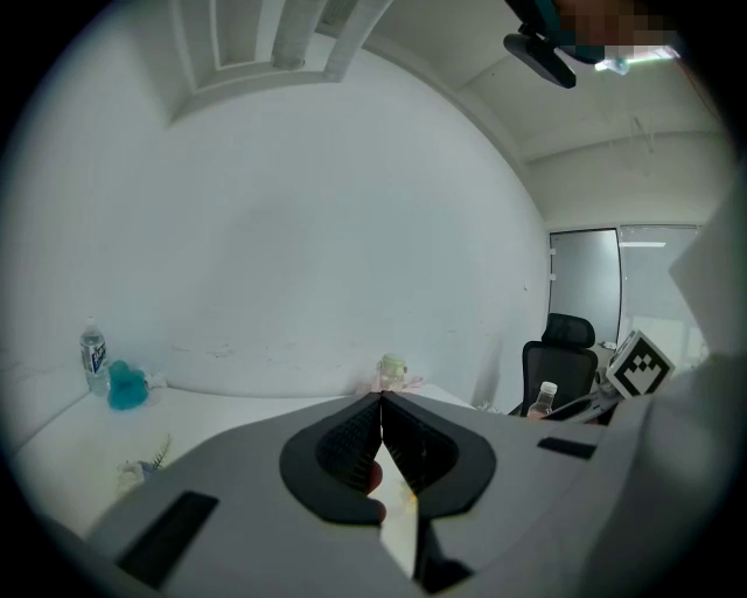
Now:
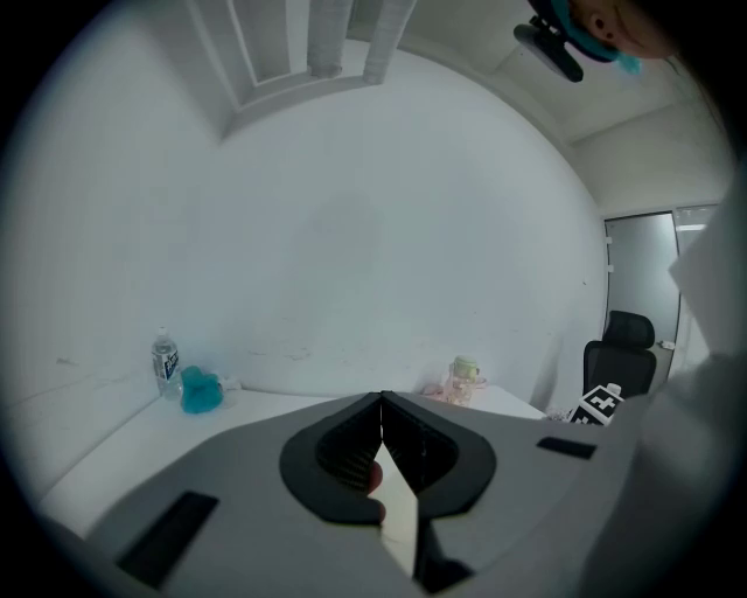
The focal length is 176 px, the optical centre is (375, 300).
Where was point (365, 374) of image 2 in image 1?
[292, 373]
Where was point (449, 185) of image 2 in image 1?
[389, 185]
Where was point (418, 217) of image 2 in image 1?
[352, 215]
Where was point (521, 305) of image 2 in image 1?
[456, 306]
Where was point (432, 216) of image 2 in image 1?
[367, 214]
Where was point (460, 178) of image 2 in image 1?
[401, 180]
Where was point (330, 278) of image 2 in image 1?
[255, 271]
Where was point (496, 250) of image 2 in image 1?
[432, 252]
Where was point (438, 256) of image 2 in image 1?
[370, 254]
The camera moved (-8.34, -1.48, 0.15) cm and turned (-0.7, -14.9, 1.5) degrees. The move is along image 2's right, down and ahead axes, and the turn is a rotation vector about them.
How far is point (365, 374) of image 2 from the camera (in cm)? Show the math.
Same point in image 1: (292, 373)
Lens distortion: too large to triangulate
Estimated depth ≈ 53.7 cm
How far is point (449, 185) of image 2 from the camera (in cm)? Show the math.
Same point in image 1: (389, 185)
Lens distortion: too large to triangulate
Estimated depth ≈ 55.5 cm
